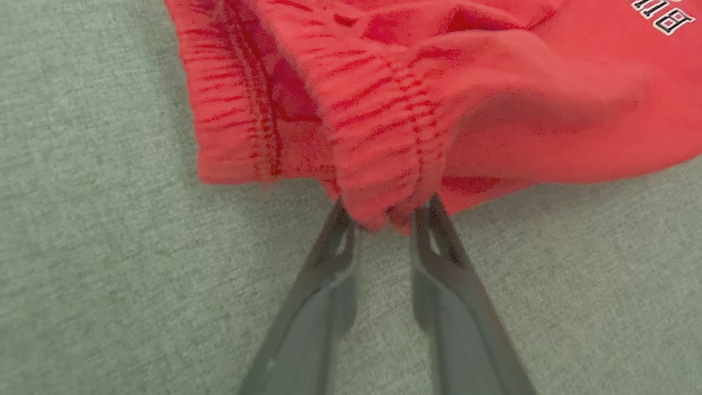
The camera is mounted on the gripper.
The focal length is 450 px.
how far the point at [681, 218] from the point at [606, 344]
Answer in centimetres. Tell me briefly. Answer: About 6.8 cm, straight-line.
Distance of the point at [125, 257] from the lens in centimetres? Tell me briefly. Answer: Looks like 11.2 cm.
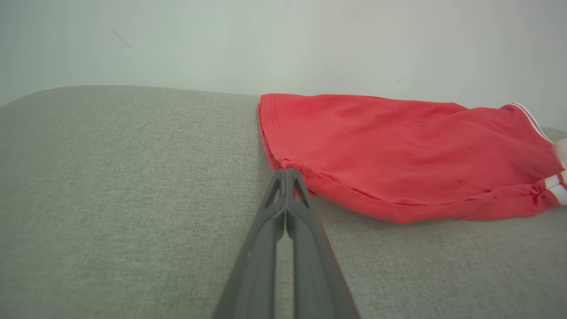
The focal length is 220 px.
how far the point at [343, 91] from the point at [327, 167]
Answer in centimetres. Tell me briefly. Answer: About 34.2 cm, straight-line.
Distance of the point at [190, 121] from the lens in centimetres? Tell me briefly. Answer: Looks like 22.7 cm.
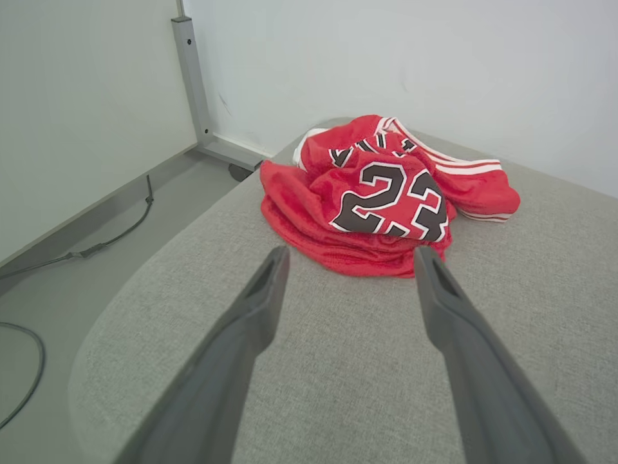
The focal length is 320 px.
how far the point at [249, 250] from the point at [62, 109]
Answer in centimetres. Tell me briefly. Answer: About 52.9 cm, straight-line.
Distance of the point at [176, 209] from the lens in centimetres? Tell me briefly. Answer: Looks like 82.3 cm.
